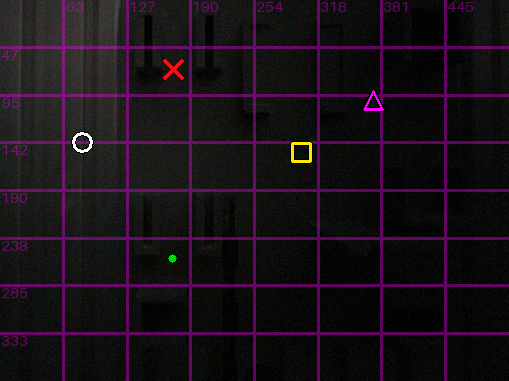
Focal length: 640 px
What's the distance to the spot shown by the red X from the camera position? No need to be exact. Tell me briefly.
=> Estimated at 39 centimeters.
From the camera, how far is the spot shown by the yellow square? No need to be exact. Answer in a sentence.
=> It's about 40 centimeters away.
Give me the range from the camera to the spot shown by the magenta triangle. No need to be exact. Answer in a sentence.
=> I'd estimate 40 centimeters.
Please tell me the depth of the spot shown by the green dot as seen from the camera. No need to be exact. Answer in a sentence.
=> It's 39 centimeters away.
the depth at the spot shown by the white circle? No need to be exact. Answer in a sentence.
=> That's 39 centimeters.
